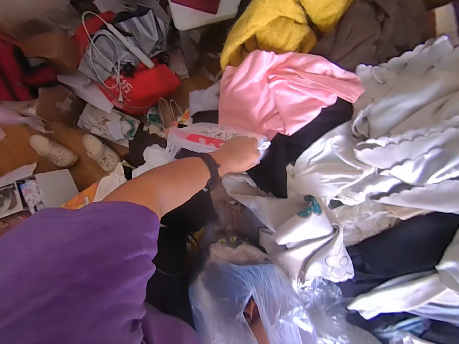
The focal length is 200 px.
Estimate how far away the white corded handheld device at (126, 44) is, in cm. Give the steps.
Edge pixels: (91, 11), (148, 68)
True span ≈ 38.1 cm
Span in pixels = √((148 - 91)² + (68 - 11)²) = 81 px
Depth = focal length × true span / span in pixels = 200 × 38.1 / 81 = 94.1 cm
